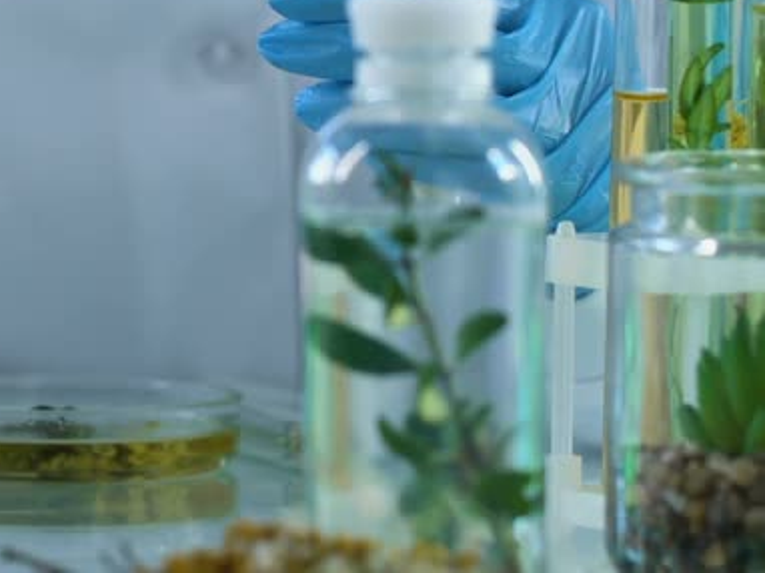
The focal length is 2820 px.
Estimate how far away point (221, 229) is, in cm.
117.3
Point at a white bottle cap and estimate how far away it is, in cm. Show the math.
Pixel: (423, 21)
Endpoints: (347, 15), (497, 19)
Apparent size = sqrt((497 - 347)**2 + (19 - 15)**2) = 150 px
Actual size ~ 3.3 cm
Depth = focal length * actual size / apparent size = 2820 * 3.3 / 150 = 62.0 cm
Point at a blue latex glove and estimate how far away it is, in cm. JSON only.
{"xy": [521, 55], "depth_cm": 97.9}
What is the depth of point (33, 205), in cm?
116.1
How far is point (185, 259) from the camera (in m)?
1.18
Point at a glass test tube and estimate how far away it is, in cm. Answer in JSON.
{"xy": [641, 39], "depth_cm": 79.8}
